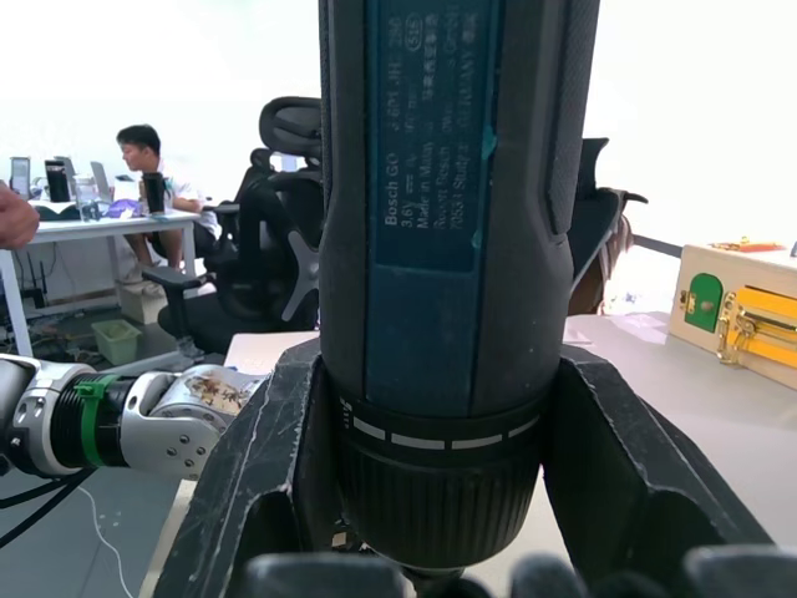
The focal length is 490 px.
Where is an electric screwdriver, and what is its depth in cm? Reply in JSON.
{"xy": [455, 99], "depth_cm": 5.8}
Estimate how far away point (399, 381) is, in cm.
6.8
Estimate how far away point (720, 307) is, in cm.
62.2
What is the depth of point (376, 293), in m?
0.07
